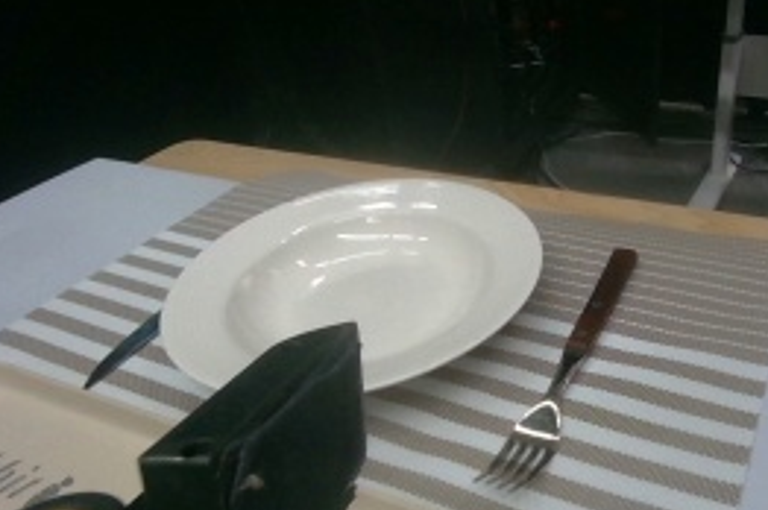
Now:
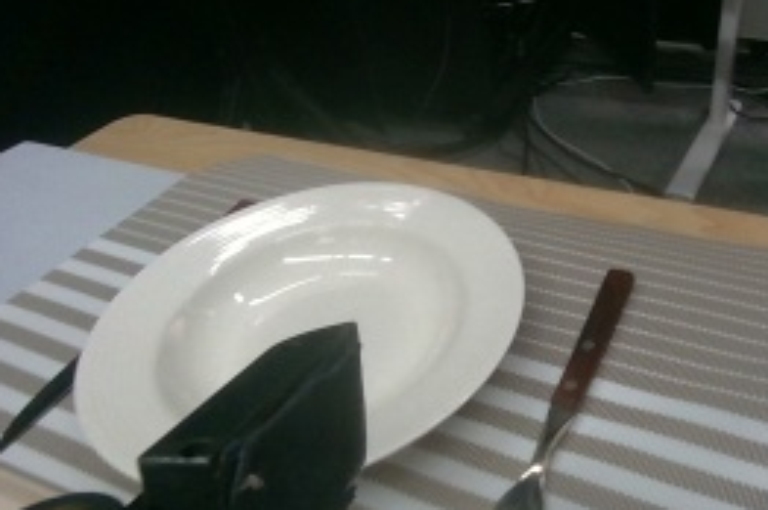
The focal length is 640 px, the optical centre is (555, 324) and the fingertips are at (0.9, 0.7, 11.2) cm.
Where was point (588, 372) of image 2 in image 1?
[597, 325]
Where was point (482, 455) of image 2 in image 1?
[505, 388]
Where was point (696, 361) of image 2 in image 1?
[690, 319]
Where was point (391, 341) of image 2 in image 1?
[425, 302]
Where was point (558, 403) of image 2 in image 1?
[570, 348]
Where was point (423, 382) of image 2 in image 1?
[455, 326]
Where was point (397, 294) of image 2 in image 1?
[432, 265]
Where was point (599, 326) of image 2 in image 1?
[606, 291]
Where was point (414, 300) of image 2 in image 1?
[447, 270]
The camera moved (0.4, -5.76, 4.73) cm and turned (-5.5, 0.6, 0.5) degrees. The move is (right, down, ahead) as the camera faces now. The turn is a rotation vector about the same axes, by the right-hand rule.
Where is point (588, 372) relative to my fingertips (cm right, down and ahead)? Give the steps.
Same point in image 1: (597, 325)
Lens distortion: small
Without the rotation = (597, 325) rotated by (5.5, -0.6, -0.5) degrees = (590, 263)
Disparity in y = 263 - 372 = -109 px
Pixels from centre = 263 - 324 = -61 px
Depth = (focal length · move down - pixels from centre · move ahead) / disparity = (640 · (-5.76) - (-61) · 4.73) / (-109) = (-3686.4 - (-288.53)) / (-109) = -3397.87 / (-109) = 31.2 cm
Right of the camera = (x - centre x) · depth / focal length = (588 - 555) · 31.2 / 640 = 1.6 cm
Down from the camera = (y - centre y) · depth / focal length = (372 - 324) · 31.2 / 640 = 2.3 cm
From the fingertips = (right, down, depth) - fingertips = (1.6, 2.3, 31.2) - (0.9, 0.7, 11.2) = (0.7, 1.6, 20.0) cm
Between the fingers? no
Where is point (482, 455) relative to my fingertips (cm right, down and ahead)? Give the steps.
Same point in image 1: (505, 388)
Lens distortion: small
Without the rotation = (505, 388) rotated by (5.5, -0.6, -0.5) degrees = (499, 327)
Disparity in y = 327 - 455 = -128 px
Pixels from centre = 327 - 324 = 3 px
Depth = (focal length · move down - pixels from centre · move ahead) / disparity = (640 · (-5.76) - 3 · 4.73) / (-128) = (-3686.4 - 14.19) / (-128) = -3700.59 / (-128) = 28.9 cm
Right of the camera = (x - centre x) · depth / focal length = (482 - 555) · 28.9 / 640 = -3.3 cm
Down from the camera = (y - centre y) · depth / focal length = (455 - 324) · 28.9 / 640 = 5.9 cm
From the fingertips = (right, down, depth) - fingertips = (-3.3, 5.9, 28.9) - (0.9, 0.7, 11.2) = (-4.2, 5.2, 17.7) cm
Between the fingers? no
